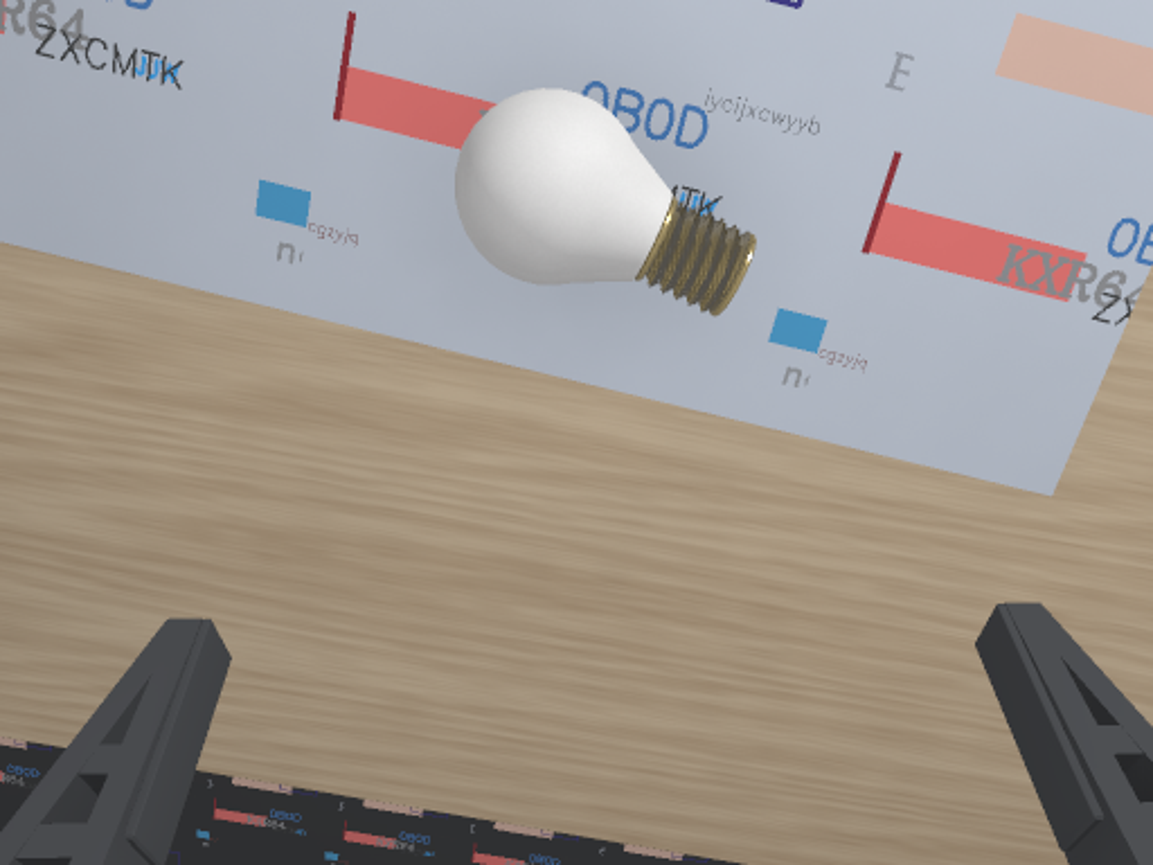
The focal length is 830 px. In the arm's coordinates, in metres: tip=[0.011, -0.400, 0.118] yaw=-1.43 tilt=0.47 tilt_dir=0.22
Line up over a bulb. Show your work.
Bulb: pixel (586, 203)
Spot straight below the gripper: (603, 372)
Gap right in the image ≈ -0.003 m
Gap up in the image ≈ 0.054 m
Image right, in the arm's axes = (cos(yaw), sin(yaw)) = (cos(-1.43), sin(-1.43)) = (0.140, -0.990)
Image up, in the arm's axes = (-sin(yaw), cos(yaw)) = (0.990, 0.140)
Move = gap right × image right + gap up × image up = -0.003 × (0.140, -0.990) + 0.054 × (0.990, 0.140) = (0.053, 0.011) m
Goal = tip + move = (0.011, -0.400) + (0.053, 0.011) = (0.064, -0.389) m
Distance to move = √(0.053² + 0.011²) = 0.054 m
Lined up before moving (within 0.02 m)? 0.054 ≥ 0.02, so no
